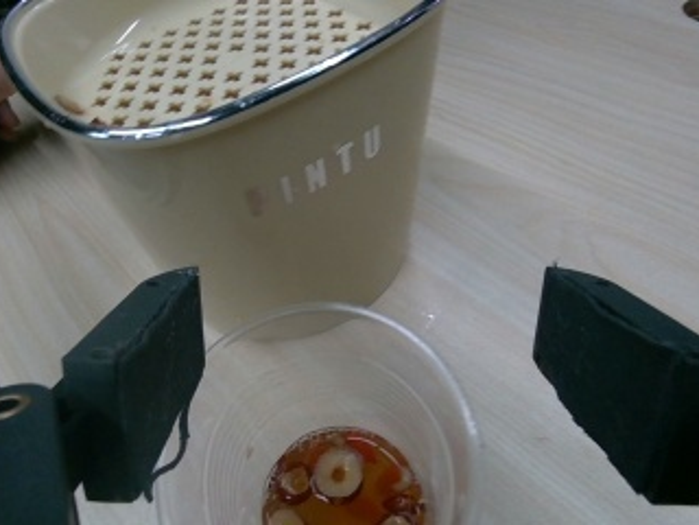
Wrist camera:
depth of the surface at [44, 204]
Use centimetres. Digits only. 29.7
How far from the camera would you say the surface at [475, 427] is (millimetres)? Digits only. 188
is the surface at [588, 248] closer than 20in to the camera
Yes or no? Yes.
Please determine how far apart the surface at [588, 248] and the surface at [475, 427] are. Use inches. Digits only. 4.4
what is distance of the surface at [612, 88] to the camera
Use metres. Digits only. 0.319
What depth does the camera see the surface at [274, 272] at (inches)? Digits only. 6.8
